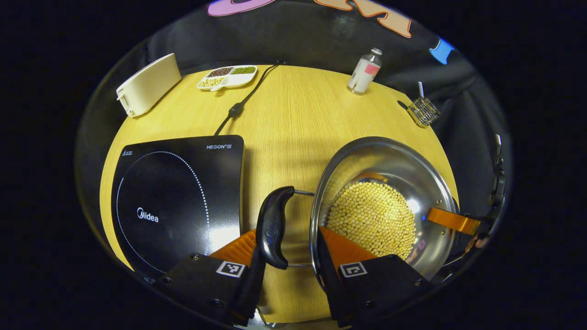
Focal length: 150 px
- Distance from camera: which is greater, the point at 202,188 or the point at 263,68?
- The point at 263,68 is more distant.
- What's nearer the camera in this picture, the point at 384,105 or the point at 376,191?
- The point at 376,191.
- Of the point at 364,132 and the point at 316,168, which lies nearer to the camera?
- The point at 316,168, by the look of it.
- Along the viewing direction, how far away is the point at 188,154?
- It's about 15.5 centimetres away.
- How far is it from the point at 376,191 over to the point at 188,154?
- Roughly 27.7 centimetres.
